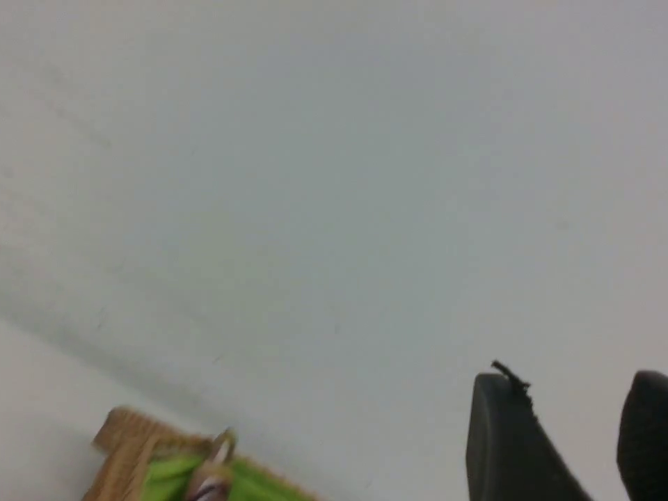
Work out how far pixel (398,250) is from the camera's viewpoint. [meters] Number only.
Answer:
0.676
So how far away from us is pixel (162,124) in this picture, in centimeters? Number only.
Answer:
63.8
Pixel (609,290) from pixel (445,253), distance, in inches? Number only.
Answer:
7.4
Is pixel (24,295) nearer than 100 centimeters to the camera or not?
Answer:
yes
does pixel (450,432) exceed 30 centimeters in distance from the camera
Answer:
yes
